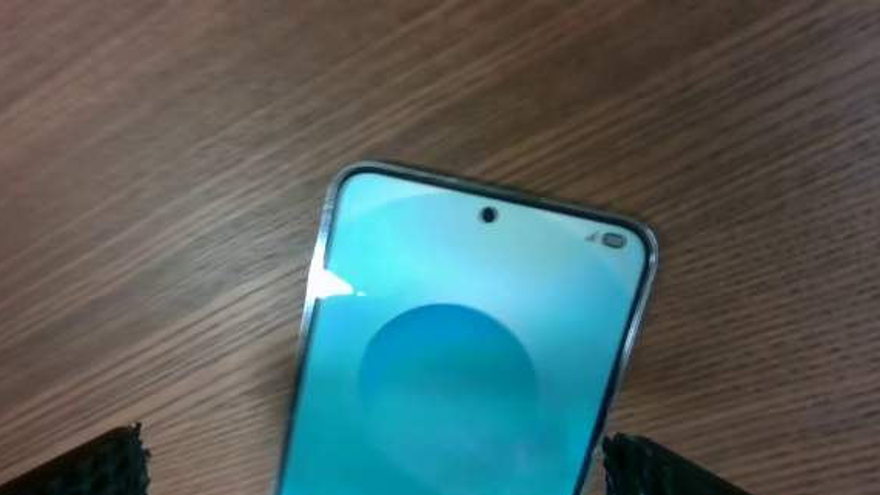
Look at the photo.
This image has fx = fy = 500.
Q: Find the depth of the phone located at 481,282. Round it. Don't use digits.
A: Four inches.
Q: Does the robot need to move its hand up or down, as its camera sees things, to point at the phone located at 481,282?
A: Up.
Q: Left or right of the claw is the phone located at 481,282?
A: Right.
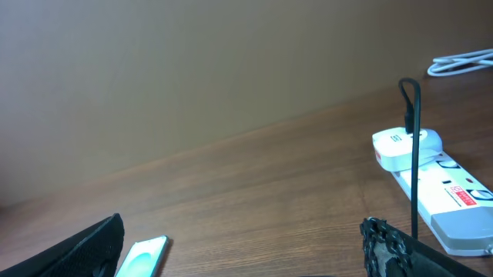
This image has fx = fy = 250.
Q: Find the depth of the phone located at 146,253. Round it. Don't use digits.
A: Fifteen inches.
Q: Does the robot need to move its hand up or down, as its camera sees things, to point at the phone located at 146,253?
A: Down.
Q: Left or right of the claw is the phone located at 146,253?
A: Left.
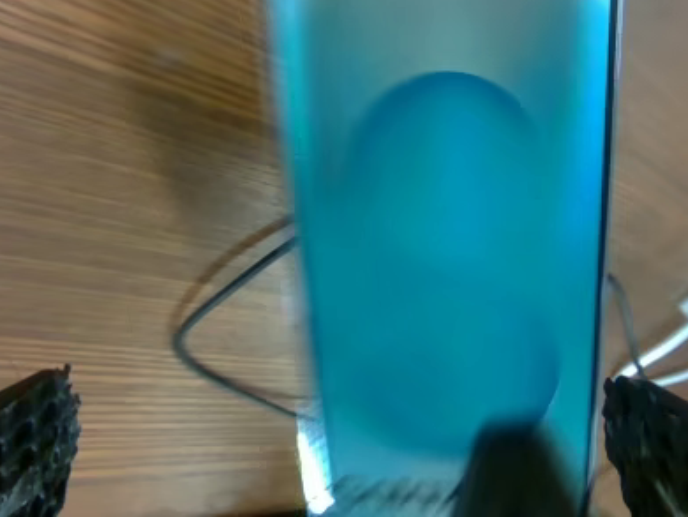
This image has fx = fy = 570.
Q: Find the depth of the phone located at 489,119. Round it. Don't use digits.
A: Five inches.
Q: Does the robot need to move its hand up or down, as its camera sees things, to point at the phone located at 489,119?
A: Up.
Q: Left or right of the claw is the phone located at 489,119?
A: Right.
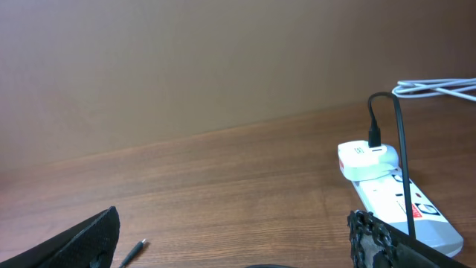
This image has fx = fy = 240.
Q: Find the depth of the white adapter located at 370,170. Round it. Don't use digits.
A: Twelve inches.
Q: Left or right of the claw is the white adapter located at 370,170?
A: Right.
